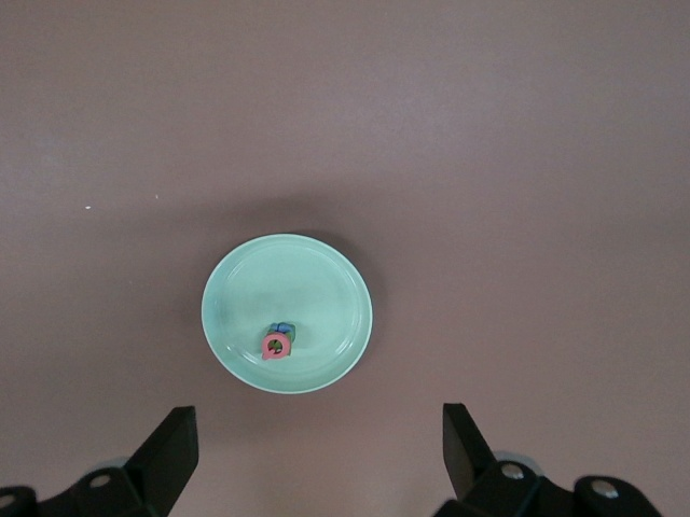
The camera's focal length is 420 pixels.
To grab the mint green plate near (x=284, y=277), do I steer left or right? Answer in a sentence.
To center on the mint green plate near (x=284, y=277), the arm must translate left.

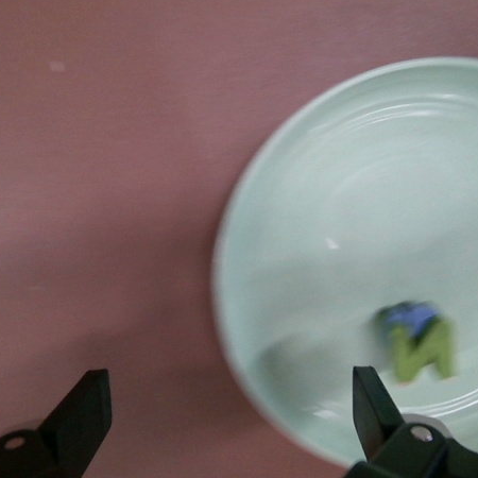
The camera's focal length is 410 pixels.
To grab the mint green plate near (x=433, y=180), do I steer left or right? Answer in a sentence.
To center on the mint green plate near (x=433, y=180), the arm must translate right.

